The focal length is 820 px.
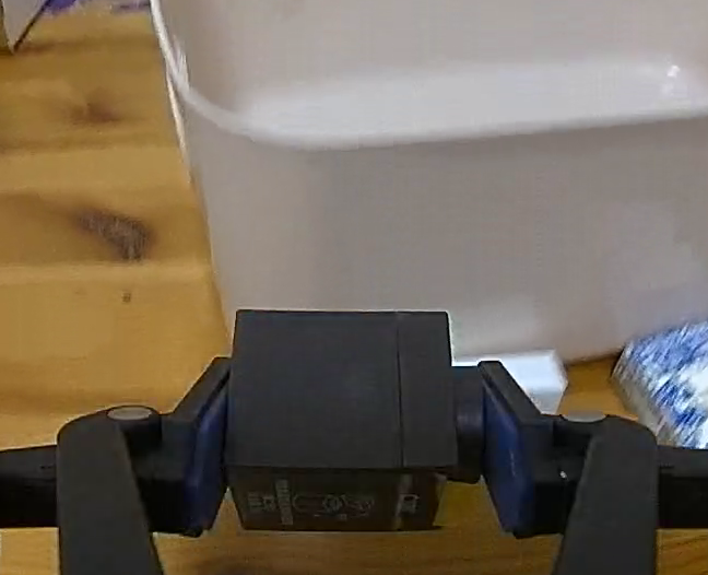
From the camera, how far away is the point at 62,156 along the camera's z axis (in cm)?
36.1

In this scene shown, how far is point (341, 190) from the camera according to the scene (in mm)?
188

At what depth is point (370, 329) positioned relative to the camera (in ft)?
0.461

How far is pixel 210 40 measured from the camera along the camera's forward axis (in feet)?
1.133

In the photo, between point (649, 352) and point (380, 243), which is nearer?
point (380, 243)

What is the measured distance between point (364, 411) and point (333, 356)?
11mm

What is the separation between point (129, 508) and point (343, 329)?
6.5 centimetres

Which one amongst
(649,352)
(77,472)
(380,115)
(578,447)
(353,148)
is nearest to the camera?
(77,472)

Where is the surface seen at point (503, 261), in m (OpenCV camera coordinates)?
(0.040, -0.007, 0.218)

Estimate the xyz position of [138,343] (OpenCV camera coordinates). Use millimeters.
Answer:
(-77, 21, 287)

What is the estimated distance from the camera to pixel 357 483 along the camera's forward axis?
0.131 metres

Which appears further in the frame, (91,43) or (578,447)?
(91,43)

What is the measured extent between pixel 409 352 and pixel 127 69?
33.2 centimetres

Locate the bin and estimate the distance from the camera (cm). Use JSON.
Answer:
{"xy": [554, 81], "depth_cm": 40.4}

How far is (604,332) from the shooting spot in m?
0.260

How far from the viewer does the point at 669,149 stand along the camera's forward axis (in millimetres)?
197

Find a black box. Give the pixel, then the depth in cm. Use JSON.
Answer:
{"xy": [338, 410], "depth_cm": 13.3}

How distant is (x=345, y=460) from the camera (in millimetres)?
128

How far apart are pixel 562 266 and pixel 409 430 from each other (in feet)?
0.366
